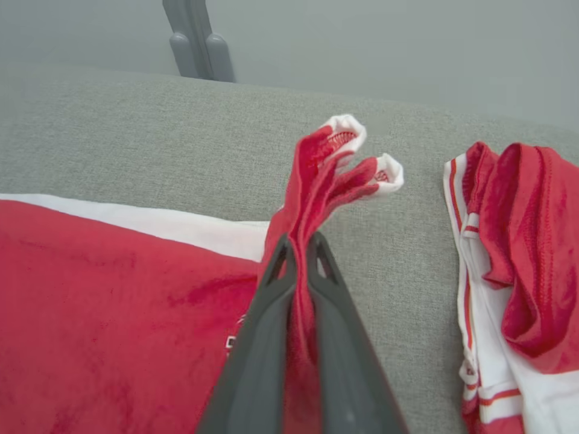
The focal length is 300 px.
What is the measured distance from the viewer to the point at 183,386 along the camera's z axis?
142 millimetres

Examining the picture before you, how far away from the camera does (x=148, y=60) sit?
61.2 centimetres

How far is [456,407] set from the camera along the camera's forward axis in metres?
0.165

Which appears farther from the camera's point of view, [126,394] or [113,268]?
[113,268]

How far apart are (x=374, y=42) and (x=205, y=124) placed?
0.390 m

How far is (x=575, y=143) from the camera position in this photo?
27.6cm

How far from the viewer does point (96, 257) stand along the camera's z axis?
0.164m

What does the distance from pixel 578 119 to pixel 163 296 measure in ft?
2.568

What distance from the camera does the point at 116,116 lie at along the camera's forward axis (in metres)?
0.268

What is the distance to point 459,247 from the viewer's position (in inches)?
8.10

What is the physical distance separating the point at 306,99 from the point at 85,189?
0.204m

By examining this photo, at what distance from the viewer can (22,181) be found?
22.7cm

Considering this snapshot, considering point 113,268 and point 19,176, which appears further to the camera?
point 19,176

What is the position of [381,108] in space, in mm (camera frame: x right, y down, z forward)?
(88, -103, 284)

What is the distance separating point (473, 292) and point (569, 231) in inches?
2.55

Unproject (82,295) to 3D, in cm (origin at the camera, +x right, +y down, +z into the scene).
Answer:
(-11.1, 4.2, 15.8)

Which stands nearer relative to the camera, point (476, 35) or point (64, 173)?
point (64, 173)

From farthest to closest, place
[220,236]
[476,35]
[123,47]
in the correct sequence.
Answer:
[123,47], [476,35], [220,236]

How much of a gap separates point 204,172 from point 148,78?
146 mm

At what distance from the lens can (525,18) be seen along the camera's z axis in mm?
427

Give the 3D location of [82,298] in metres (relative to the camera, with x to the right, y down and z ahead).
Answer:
(-0.111, 0.043, 0.158)

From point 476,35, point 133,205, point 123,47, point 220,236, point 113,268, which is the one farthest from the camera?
point 123,47

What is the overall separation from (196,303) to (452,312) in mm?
157
